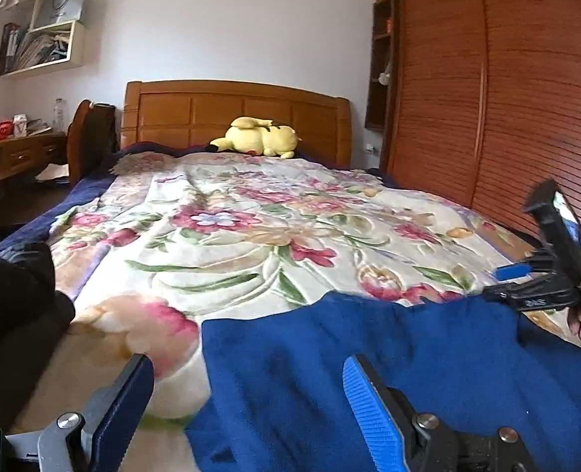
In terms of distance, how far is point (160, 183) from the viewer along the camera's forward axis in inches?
39.12

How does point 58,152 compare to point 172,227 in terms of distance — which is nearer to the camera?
point 172,227

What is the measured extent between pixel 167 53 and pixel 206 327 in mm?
1857

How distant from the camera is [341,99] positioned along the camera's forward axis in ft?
6.254

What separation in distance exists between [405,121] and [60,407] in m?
1.808

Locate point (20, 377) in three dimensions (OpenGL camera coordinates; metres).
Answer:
(-0.211, -0.105, -0.152)

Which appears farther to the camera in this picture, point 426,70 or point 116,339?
point 426,70

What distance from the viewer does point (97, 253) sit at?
43.4cm

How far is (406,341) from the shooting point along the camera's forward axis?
293 mm

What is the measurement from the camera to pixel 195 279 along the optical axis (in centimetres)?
40.2

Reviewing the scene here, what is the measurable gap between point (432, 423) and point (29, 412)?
26.9cm

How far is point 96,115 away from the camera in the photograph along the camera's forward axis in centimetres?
102.8

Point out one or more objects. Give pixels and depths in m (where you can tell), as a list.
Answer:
- wooden wardrobe (505,96)
- yellow plush toy (256,139): 1.548 m
- floral blanket (246,226): 0.639 m
- large dark blue garment (397,381)

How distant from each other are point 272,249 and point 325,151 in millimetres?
1521

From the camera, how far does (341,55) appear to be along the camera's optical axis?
183.9 centimetres

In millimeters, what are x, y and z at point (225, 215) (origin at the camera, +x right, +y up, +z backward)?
(-149, 49, -703)

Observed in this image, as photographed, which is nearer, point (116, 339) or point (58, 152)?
point (116, 339)

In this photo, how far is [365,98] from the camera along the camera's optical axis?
1.988 meters
